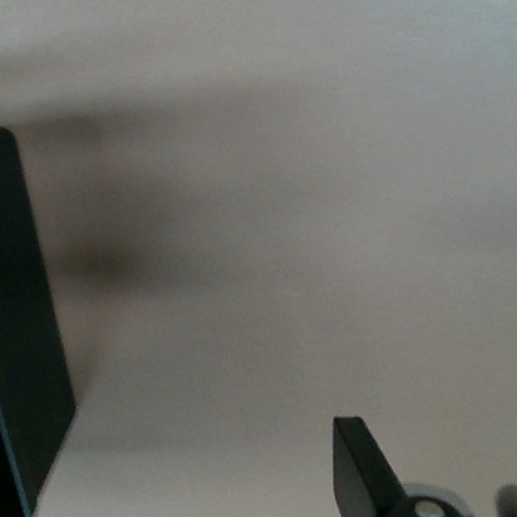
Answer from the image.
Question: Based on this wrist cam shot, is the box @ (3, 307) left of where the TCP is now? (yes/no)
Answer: Yes

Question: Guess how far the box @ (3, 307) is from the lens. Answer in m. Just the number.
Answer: 0.324

